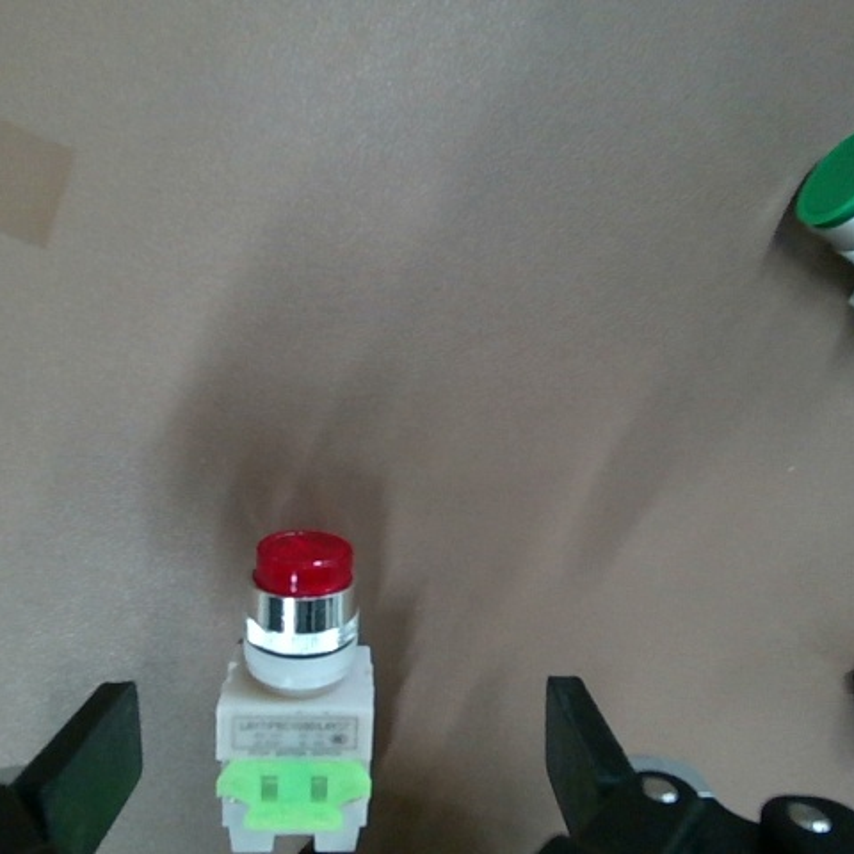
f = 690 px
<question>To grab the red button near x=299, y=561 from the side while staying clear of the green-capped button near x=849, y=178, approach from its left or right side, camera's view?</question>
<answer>left</answer>
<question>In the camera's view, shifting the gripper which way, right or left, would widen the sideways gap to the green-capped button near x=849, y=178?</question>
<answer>left</answer>
